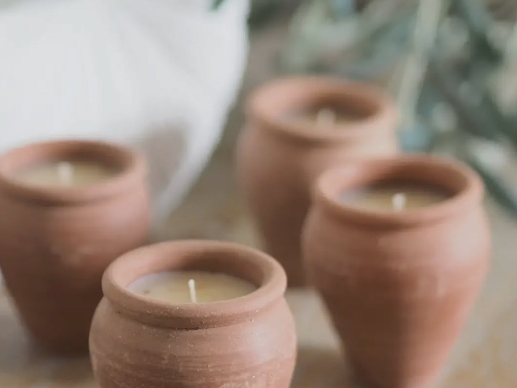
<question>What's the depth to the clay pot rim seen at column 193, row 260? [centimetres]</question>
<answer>48.0 centimetres</answer>
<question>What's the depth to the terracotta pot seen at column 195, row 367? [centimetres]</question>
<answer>43.1 centimetres</answer>
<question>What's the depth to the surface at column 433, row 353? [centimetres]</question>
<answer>51.9 centimetres</answer>
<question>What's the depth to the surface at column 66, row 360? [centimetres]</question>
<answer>54.6 centimetres</answer>
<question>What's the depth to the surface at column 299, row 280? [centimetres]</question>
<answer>60.6 centimetres</answer>
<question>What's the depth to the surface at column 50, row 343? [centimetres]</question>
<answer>54.7 centimetres</answer>
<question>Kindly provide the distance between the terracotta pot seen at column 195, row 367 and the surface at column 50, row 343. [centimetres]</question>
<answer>13.2 centimetres</answer>
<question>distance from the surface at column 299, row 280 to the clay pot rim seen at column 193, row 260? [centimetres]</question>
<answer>13.4 centimetres</answer>
